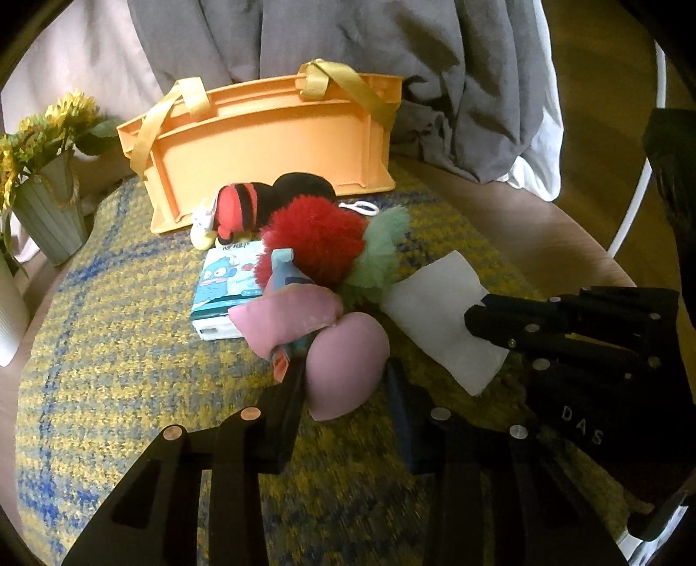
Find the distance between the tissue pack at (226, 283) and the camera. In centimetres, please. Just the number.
15.5
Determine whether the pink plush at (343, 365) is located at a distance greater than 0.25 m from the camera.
No
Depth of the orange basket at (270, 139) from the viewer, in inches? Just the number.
8.6
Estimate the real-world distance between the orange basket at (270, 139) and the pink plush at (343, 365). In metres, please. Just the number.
0.222
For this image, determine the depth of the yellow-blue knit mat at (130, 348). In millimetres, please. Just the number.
149
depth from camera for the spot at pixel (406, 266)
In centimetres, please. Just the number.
20.6
